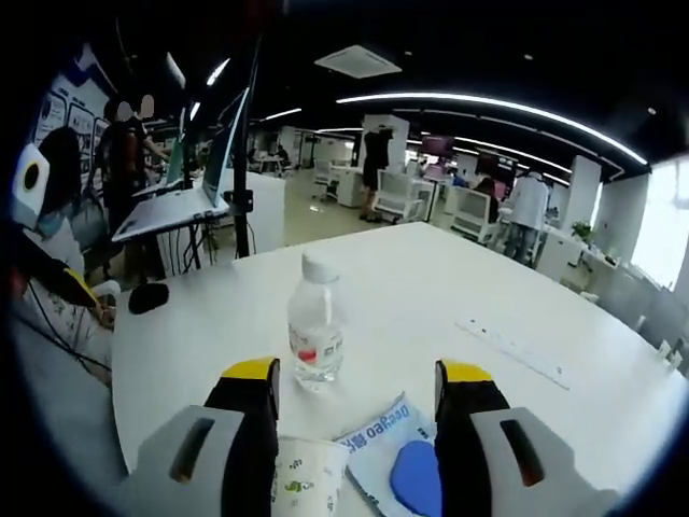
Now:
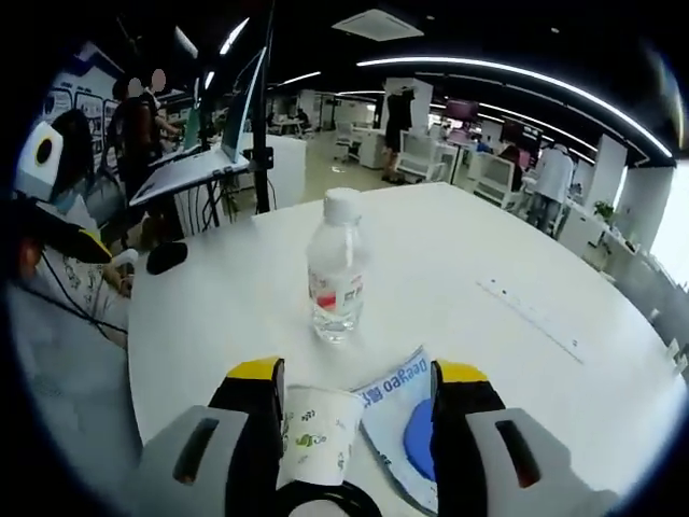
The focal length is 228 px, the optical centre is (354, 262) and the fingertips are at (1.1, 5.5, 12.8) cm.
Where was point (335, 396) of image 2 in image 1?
[320, 446]
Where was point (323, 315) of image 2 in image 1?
[304, 367]
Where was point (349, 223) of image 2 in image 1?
[326, 282]
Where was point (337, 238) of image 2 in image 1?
[316, 294]
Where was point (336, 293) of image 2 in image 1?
[316, 349]
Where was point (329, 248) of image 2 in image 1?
[310, 299]
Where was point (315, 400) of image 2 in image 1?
[302, 450]
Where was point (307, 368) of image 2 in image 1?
[292, 419]
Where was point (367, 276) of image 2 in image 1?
[346, 331]
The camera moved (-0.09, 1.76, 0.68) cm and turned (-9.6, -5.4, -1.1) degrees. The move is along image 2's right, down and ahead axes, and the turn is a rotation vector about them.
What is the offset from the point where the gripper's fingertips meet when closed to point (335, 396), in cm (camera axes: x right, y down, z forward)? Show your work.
Same point in image 1: (320, 446)
Lens distortion: too large to triangulate
Depth by eye ≈ 15.0 cm
Right of the camera ≈ -1.4 cm
Down from the camera ≈ 10.1 cm
Offset = (right, down, depth) − fingertips = (-1.4, 10.1, 15.0) − (1.1, 5.5, 12.8) = (-2.5, 4.6, 2.2) cm
If I closed now, would that point be between the fingertips? no
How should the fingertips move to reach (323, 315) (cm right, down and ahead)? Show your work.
Same point in image 1: (304, 367)
Lens distortion: small
With the camera's turn undone = (304, 367) rotated by (9.6, 5.4, 1.1) degrees = (327, 322)
Disparity in y = 322 − 315 = 7 px, too small to triangulate
Depth by eye ≈ 23.2 cm
Right of the camera = (x − centre x) × depth / focal length = (323 − 354) × 23.2 / 228 = -3.2 cm
Down from the camera = (y − centre y) × depth / focal length = (315 − 262) × 23.2 / 228 = 5.4 cm
Offset = (right, down, depth) − fingertips = (-3.2, 5.4, 23.2) − (1.1, 5.5, 12.8) = (-4.3, -0.1, 10.4) cm
If I closed now, would that point be between the fingertips? no
